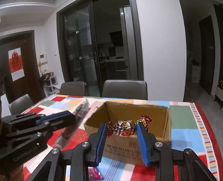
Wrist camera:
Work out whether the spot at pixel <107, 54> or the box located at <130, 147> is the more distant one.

the spot at pixel <107, 54>

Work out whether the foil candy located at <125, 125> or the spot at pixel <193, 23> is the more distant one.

the spot at pixel <193, 23>

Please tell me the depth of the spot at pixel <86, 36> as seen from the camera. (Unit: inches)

63.5 in

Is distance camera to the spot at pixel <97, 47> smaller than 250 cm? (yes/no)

yes

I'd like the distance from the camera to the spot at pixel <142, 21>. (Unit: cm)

109.3 cm

